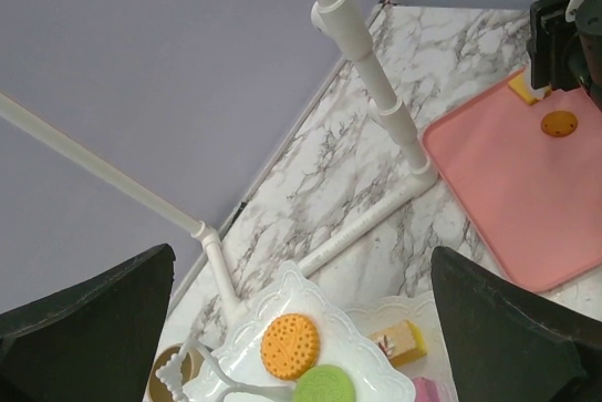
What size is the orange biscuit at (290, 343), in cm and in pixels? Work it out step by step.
Physical span ≈ 4.6 cm
Opposite edges: (290, 313), (290, 379)
Span in pixels = 379 − 313 = 66 px
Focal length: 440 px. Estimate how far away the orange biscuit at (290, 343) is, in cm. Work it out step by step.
Depth = focal length × physical span ÷ span in pixels = 440 × 4.6 ÷ 66 = 30.7 cm
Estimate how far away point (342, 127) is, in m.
0.793
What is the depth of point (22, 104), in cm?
54.9
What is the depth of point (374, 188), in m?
0.689
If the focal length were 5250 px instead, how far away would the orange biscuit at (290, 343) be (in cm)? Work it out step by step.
Depth = focal length × physical span ÷ span in pixels = 5250 × 4.6 ÷ 66 = 365.9 cm
